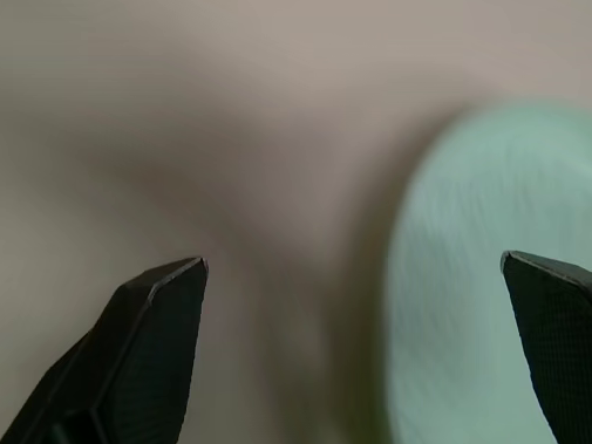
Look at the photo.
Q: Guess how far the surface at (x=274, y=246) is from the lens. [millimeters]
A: In camera coordinates, the surface at (x=274, y=246) has a depth of 122 mm.
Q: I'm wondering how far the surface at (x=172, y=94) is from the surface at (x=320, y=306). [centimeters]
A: distance from the surface at (x=320, y=306) to the surface at (x=172, y=94) is roughly 7.1 cm
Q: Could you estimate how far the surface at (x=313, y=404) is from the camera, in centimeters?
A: The distance between the lens and the surface at (x=313, y=404) is 11.0 cm.
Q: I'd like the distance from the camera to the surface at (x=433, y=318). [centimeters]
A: The surface at (x=433, y=318) has a depth from the camera of 12.6 cm.
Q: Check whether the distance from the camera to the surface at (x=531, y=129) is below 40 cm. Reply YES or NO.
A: YES.
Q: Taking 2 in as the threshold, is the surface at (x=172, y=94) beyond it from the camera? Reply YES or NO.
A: YES.
